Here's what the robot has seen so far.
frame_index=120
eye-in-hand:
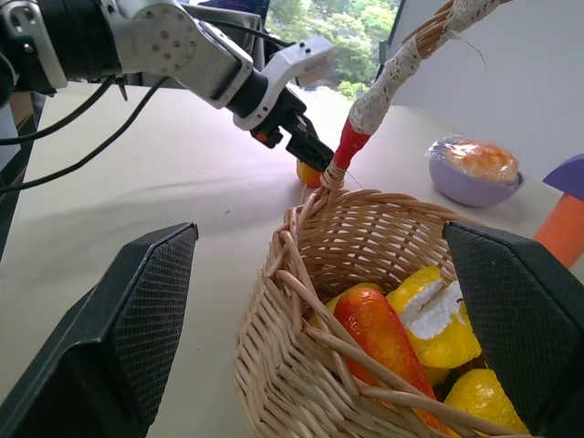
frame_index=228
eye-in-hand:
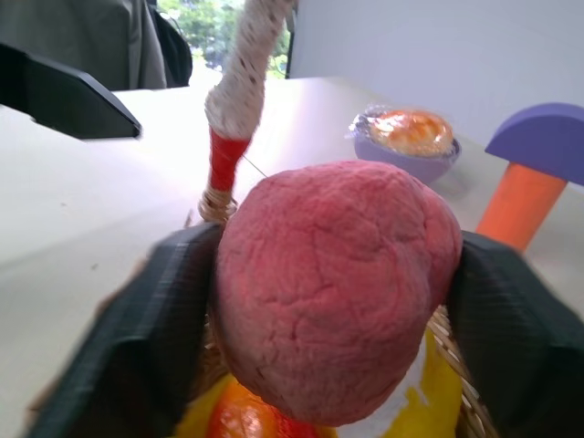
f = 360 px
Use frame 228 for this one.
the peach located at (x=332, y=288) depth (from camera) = 6.5 centimeters
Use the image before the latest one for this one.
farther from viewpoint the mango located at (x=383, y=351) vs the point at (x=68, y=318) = the mango located at (x=383, y=351)
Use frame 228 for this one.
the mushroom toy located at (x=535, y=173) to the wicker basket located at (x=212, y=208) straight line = 29.4 centimeters
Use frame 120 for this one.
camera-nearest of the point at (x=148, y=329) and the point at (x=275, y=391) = the point at (x=148, y=329)
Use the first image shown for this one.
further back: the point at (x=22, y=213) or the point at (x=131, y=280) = the point at (x=22, y=213)
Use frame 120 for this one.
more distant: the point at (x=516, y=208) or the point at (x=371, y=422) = the point at (x=516, y=208)
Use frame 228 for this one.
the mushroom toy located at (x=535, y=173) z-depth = 31.2 centimeters
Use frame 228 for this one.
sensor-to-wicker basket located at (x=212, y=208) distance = 16.4 centimeters
